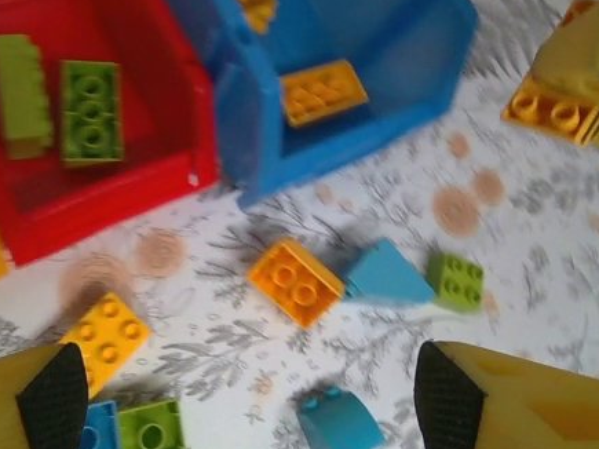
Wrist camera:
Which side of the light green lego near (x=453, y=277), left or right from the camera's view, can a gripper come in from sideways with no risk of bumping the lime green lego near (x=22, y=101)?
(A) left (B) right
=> (B) right
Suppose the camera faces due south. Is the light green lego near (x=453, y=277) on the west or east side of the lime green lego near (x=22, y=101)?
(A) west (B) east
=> (A) west
